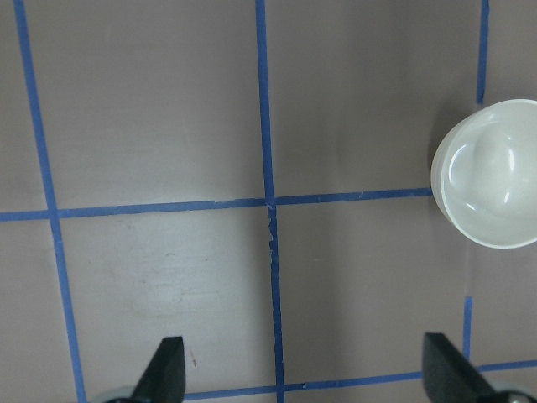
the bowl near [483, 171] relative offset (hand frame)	9.2 inches to the right, 2.4 inches up, 12.0 inches forward.
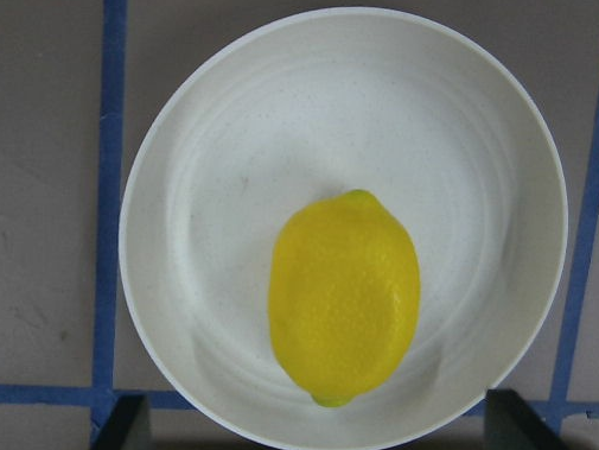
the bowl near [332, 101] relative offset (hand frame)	0.6 inches to the right, 3.7 inches up, 4.0 inches forward.
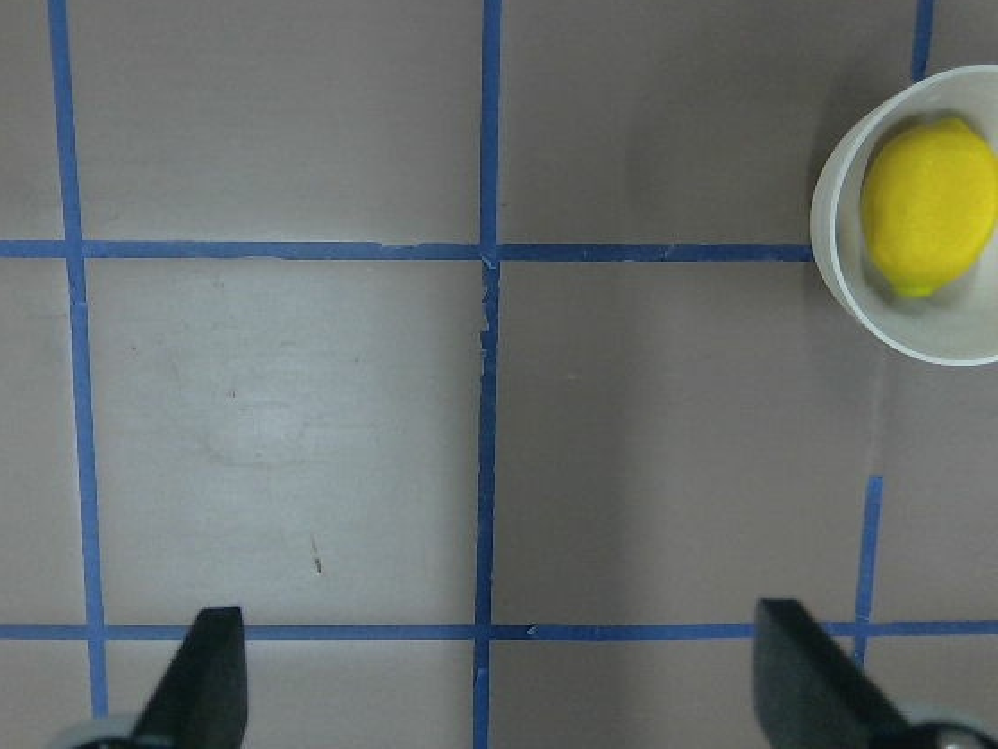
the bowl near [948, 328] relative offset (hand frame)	10.8 inches to the right, 0.8 inches up, 12.1 inches forward.
